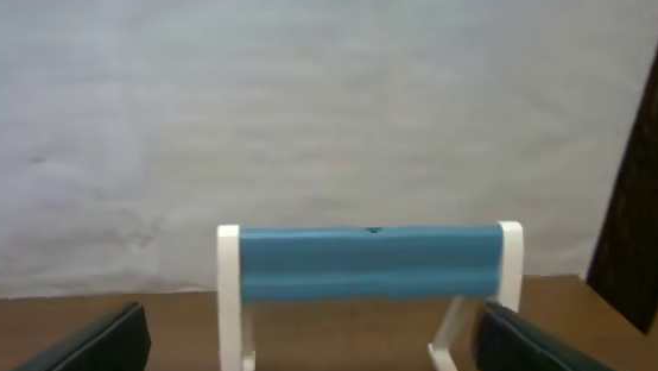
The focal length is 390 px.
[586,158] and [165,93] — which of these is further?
[586,158]

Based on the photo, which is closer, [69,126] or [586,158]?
[69,126]

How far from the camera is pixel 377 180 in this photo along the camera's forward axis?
2.133ft

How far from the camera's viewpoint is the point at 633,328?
0.656 meters

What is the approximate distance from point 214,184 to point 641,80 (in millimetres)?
704

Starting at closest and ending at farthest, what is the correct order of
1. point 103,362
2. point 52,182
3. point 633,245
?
point 103,362
point 52,182
point 633,245

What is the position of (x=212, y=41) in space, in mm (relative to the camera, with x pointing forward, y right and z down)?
(531, -162, -200)

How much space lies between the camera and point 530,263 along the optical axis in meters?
0.760

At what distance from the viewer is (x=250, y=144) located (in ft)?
1.948

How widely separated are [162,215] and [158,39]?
0.877 feet

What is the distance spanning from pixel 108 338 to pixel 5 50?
0.606 meters

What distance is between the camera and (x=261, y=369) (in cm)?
54.4

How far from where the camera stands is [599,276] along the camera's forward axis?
807mm

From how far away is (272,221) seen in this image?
0.650 m

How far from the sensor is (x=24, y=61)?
502mm

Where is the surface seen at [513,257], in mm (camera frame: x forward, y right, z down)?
(390, 181, 71)

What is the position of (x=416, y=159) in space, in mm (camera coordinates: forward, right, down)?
(645, 142, -42)

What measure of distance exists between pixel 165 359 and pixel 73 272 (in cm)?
23.7

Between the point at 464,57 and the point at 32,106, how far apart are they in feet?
2.057

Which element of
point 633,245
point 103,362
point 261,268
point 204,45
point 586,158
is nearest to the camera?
point 103,362

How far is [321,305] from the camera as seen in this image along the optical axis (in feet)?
2.178

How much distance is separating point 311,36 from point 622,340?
2.198 feet

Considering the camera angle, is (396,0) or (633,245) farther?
(633,245)
